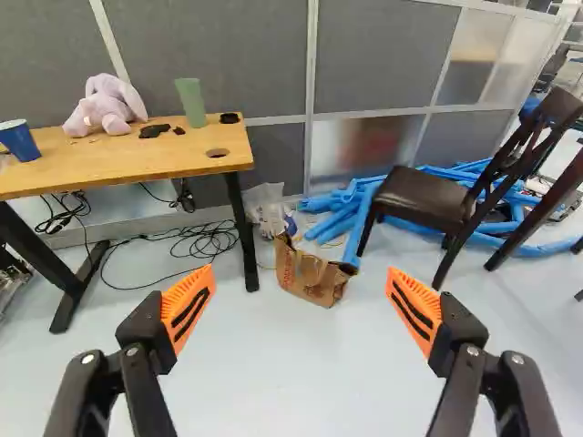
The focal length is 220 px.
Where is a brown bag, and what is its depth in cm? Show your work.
Position in the image: (316, 279)
Opposite edges: (276, 257), (344, 289)
Size in the image = sqrt((344 - 276)**2 + (289 - 257)**2) = 75 px
Physical size ~ 34.3 cm
Distance = focal length * physical size / size in the image = 220 * 34.3 / 75 = 100.6 cm
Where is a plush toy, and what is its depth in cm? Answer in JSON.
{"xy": [112, 104], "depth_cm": 82.4}
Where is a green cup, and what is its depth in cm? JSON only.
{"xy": [189, 86], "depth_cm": 80.2}
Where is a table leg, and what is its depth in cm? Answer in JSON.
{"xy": [246, 228], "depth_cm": 107.5}
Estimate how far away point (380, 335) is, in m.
0.955
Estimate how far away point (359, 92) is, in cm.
122.6
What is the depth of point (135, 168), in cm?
63.0
